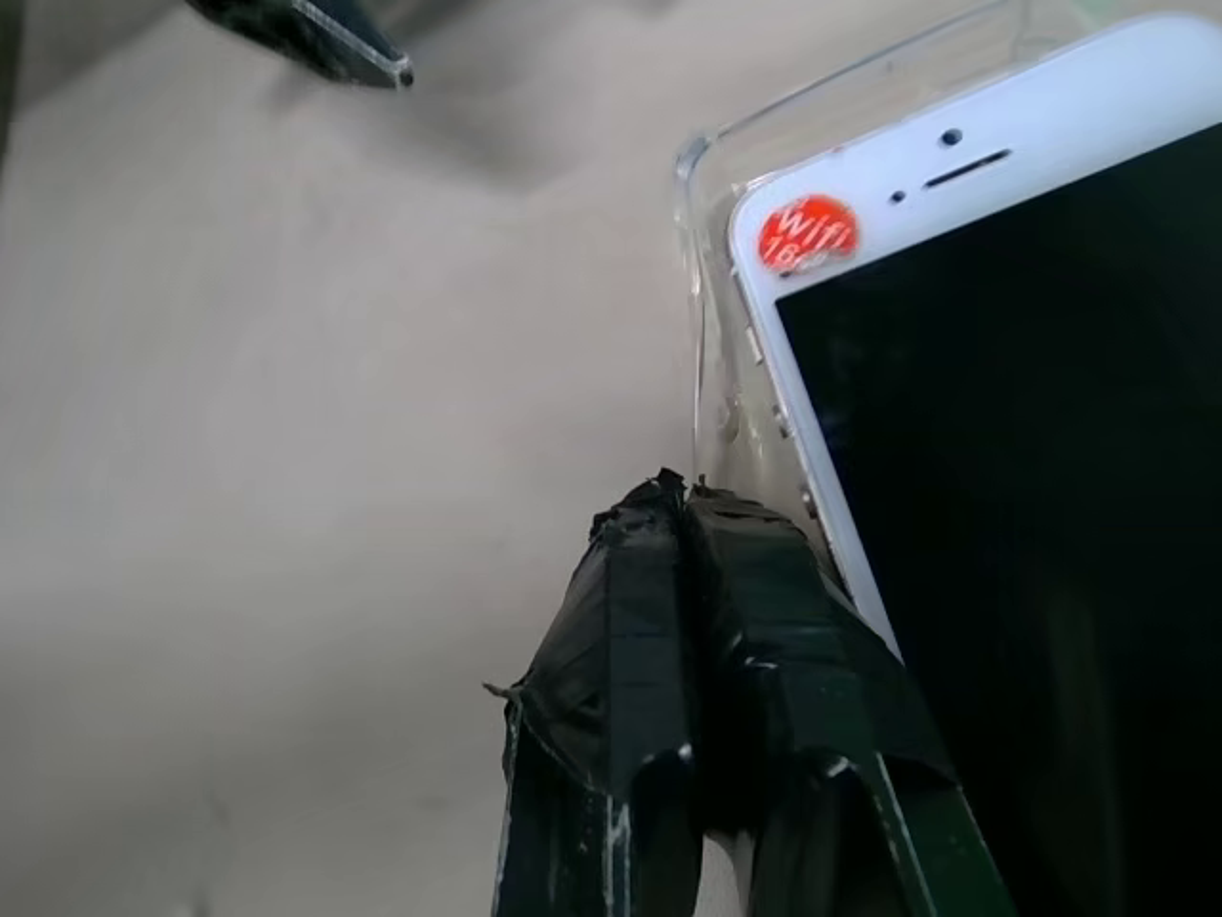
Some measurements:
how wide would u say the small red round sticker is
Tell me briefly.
Maybe 0.013 m.
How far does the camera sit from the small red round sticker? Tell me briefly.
Looks like 0.102 m.
